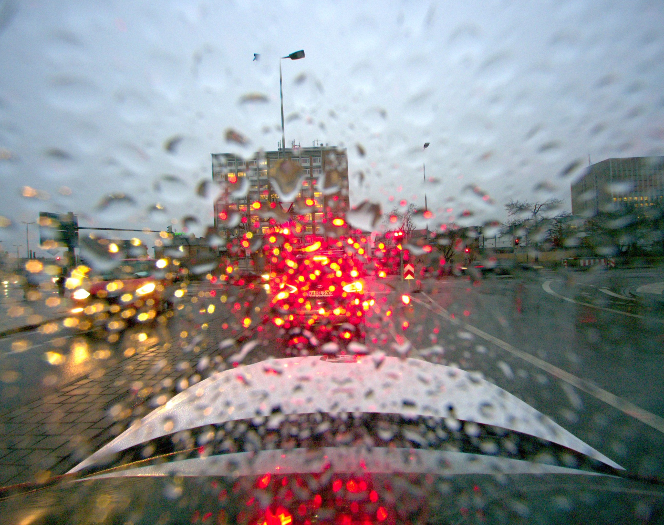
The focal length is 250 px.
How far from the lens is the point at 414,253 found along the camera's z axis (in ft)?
40.8

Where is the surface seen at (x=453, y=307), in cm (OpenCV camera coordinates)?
(550, 217, 1171)

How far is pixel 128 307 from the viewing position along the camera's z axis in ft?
24.0

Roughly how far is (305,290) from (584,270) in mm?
28754

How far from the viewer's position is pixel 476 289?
1165 cm

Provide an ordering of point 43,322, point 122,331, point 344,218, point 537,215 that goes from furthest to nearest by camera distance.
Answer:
point 344,218, point 537,215, point 43,322, point 122,331

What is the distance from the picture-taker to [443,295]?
11885 mm

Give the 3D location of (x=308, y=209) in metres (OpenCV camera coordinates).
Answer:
(-1.47, -2.64, 12.89)

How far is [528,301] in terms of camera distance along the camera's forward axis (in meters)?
8.54

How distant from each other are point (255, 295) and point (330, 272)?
28.3ft

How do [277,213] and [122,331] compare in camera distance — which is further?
[277,213]

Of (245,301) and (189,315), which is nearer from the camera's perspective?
(189,315)

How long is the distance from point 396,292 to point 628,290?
9175 mm

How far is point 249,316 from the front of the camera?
6.75 m

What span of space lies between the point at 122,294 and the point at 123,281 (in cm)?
43

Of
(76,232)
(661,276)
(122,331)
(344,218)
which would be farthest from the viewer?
(344,218)

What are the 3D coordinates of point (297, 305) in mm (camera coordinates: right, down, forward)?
(-747, 855, 4784)

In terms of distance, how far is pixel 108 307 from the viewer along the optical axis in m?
7.08

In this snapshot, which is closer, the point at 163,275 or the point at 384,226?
the point at 163,275

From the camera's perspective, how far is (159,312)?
778 cm

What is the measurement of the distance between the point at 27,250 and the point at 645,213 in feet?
414

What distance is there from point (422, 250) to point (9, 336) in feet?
54.9

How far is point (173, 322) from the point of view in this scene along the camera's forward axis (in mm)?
8004
